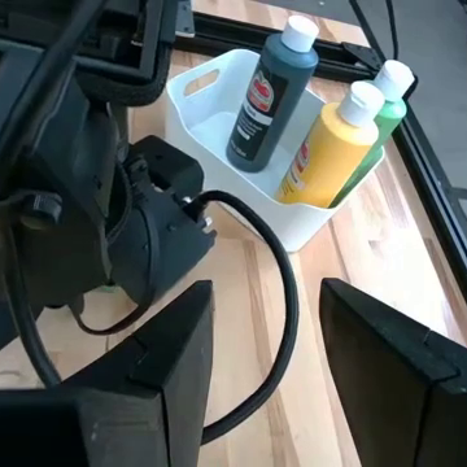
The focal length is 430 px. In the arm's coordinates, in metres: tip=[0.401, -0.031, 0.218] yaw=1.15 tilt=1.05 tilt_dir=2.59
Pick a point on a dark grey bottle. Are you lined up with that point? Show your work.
Dark grey bottle: at (267, 86)
Going straight down, the gripper lands: below the image
Error right in the image ≈ 0.043 m
Error up in the image ≈ 0.284 m
Image right, in the arm's axes = (cos(yaw), sin(yaw)) = (cos(1.15), sin(1.15)) = (0.408, 0.913)
Image up, in the arm's axes = (-sin(yaw), cos(yaw)) = (-0.913, 0.408)
Move = error right × image right + error up × image up = 0.043 × (0.408, 0.913) + 0.284 × (-0.913, 0.408) = (-0.242, 0.155) m
New position = tip + move = (0.401, -0.031) + (-0.242, 0.155) = (0.159, 0.124) m
Length of the move = √((-0.242)² + 0.155²) = 0.287 m
Lined up (within 0.02 m)? 0.287 ≥ 0.02, so no
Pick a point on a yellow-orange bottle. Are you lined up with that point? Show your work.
Yellow-orange bottle: at (332, 140)
Going straight down, the gripper lands: below the image
Error right in the image ≈ 0.083 m
Error up in the image ≈ 0.195 m
Image right, in the arm's axes = (cos(yaw), sin(yaw)) = (cos(1.15), sin(1.15)) = (0.408, 0.913)
Image up, in the arm's axes = (-sin(yaw), cos(yaw)) = (-0.913, 0.408)
Move = error right × image right + error up × image up = 0.083 × (0.408, 0.913) + 0.195 × (-0.913, 0.408) = (-0.144, 0.155) m
New position = tip + move = (0.401, -0.031) + (-0.144, 0.155) = (0.257, 0.124) m
Length of the move = √((-0.144)² + 0.155²) = 0.212 m
Lined up (within 0.02 m)? 0.212 ≥ 0.02, so no
